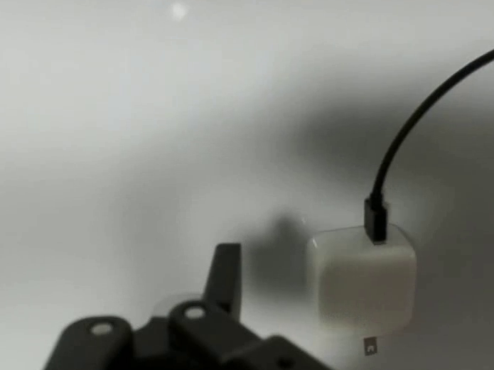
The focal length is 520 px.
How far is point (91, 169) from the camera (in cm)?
20.7
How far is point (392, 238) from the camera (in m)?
0.233
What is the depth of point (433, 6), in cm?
20.4
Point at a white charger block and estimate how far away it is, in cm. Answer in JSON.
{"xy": [361, 273], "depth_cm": 22.3}
